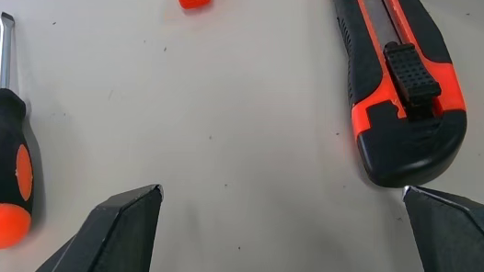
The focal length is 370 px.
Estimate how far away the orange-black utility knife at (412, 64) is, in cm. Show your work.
Real span ≈ 3.5 cm
Endpoints: (349, 74), (450, 59)
Span in the image = sqrt((450 - 349)^2 + (74 - 59)^2) = 102 px
Distance = focal length * real span / span in the image = 370 * 3.5 / 102 = 12.7 cm
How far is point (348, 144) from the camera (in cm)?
13.2
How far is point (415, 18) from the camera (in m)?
0.140
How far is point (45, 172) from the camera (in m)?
0.166
